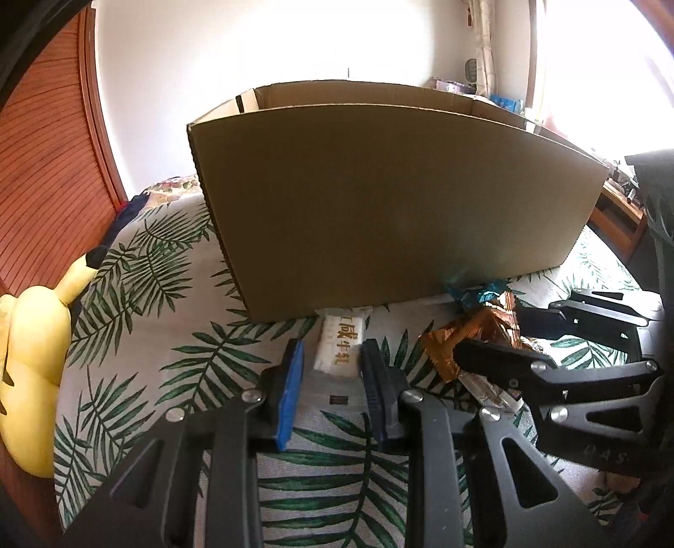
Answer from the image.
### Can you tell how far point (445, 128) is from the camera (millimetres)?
roughly 84 millimetres

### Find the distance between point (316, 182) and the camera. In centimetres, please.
roughly 9.5 centimetres

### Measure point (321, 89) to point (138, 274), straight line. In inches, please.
roughly 10.9 inches

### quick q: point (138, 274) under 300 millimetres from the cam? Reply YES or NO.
YES

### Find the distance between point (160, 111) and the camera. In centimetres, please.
roughly 121.3 centimetres

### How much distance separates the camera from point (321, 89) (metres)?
roughly 0.240 metres

